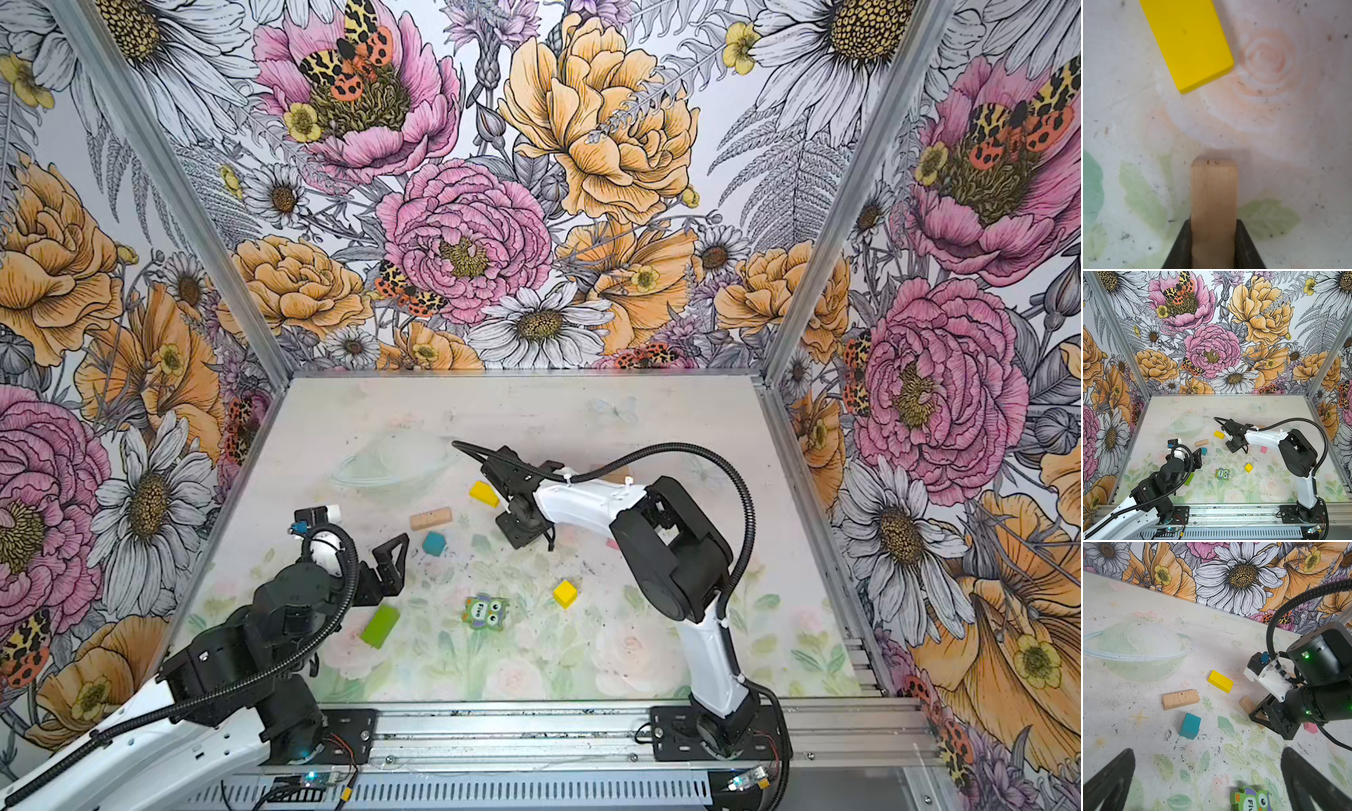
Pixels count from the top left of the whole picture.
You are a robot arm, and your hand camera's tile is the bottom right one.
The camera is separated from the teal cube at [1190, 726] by twenty-seven centimetres.
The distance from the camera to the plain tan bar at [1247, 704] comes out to thirty-nine centimetres.
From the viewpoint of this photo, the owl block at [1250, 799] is twenty-six centimetres away.
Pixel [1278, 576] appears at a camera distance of fifty-eight centimetres.
